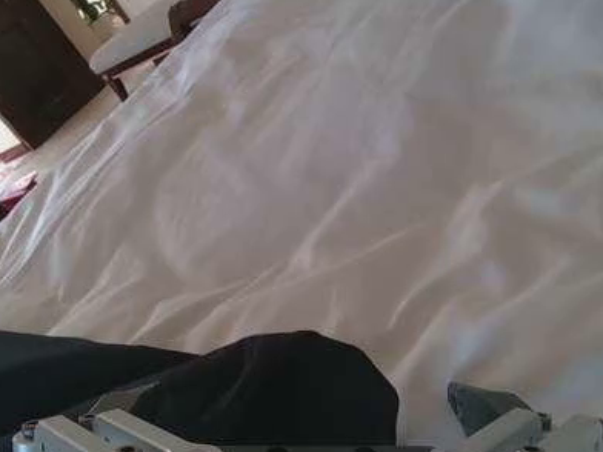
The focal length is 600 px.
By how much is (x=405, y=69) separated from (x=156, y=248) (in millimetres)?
223

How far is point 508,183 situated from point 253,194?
189 mm

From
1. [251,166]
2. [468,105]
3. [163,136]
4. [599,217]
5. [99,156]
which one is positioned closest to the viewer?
[599,217]

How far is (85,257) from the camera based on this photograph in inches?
19.40

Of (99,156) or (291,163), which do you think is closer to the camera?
(291,163)

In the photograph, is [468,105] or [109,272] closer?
[468,105]

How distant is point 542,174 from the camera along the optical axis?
0.948ft

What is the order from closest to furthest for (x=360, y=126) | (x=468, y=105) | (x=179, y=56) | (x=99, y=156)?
(x=468, y=105) → (x=360, y=126) → (x=99, y=156) → (x=179, y=56)

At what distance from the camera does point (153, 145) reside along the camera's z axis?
1.966ft

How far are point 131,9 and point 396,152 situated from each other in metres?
4.497

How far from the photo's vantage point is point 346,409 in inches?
8.46

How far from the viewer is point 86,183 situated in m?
0.603

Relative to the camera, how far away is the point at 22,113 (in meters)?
4.646

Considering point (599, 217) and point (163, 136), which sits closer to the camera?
point (599, 217)

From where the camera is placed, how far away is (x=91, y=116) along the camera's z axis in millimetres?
4499

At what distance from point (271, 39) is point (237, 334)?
18.39 inches

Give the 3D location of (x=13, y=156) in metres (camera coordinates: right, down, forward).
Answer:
(-2.358, -0.574, 4.849)

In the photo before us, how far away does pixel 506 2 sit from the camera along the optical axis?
1.418 ft

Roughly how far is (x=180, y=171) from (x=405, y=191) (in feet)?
0.814

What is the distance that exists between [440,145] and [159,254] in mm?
215

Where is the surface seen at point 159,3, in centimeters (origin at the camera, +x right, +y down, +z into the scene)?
(-89.6, -139.7, 381.2)

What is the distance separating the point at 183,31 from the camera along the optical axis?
1.778 m

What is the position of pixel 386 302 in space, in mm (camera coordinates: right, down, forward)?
(40, 36, 281)
